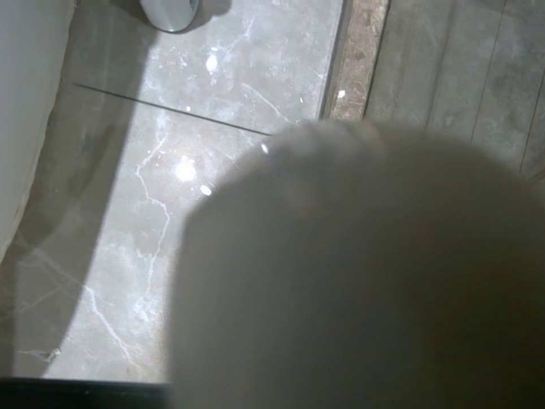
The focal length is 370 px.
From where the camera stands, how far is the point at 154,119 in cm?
46.1

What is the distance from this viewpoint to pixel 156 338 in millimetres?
469

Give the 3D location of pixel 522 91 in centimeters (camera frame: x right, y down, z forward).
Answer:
(34.3, -15.6, 48.0)

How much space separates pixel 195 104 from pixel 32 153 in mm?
198

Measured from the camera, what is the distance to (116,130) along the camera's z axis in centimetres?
45.6

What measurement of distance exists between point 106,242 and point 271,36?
333 millimetres

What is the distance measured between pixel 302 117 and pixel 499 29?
0.290 meters

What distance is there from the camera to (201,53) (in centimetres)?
46.1

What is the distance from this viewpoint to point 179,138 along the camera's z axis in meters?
0.466

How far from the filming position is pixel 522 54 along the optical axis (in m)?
0.479

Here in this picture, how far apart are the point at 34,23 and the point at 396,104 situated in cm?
41.2

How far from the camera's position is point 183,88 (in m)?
0.462

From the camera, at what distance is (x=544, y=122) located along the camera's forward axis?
0.496m

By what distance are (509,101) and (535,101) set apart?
46 mm

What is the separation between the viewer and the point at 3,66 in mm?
371

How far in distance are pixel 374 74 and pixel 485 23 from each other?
0.609 ft

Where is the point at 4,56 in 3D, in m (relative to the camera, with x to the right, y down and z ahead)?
(-0.262, -0.145, 0.369)

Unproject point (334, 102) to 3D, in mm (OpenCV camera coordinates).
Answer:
(73, -120, 425)
